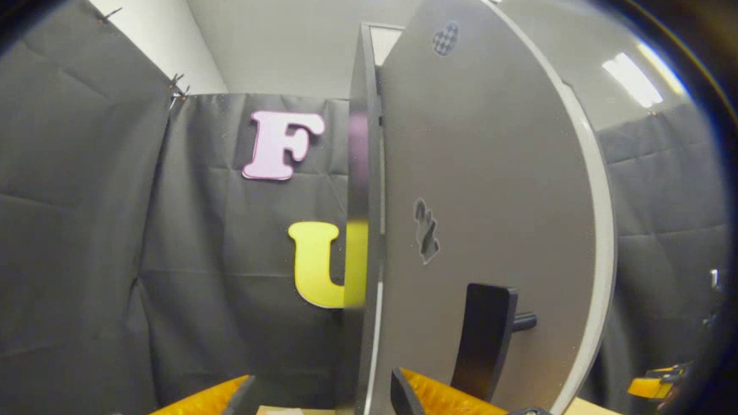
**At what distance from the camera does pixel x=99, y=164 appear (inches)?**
I'd estimate 20.0 in.

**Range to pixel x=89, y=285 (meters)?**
0.415 m or so.

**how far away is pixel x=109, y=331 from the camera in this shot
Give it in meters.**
That's 0.430 m.

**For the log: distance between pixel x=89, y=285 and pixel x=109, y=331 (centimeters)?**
Close to 17.8 cm.

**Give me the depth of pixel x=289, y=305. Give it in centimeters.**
I'd say 83.4 cm.

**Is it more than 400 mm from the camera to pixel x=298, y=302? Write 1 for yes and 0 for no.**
1

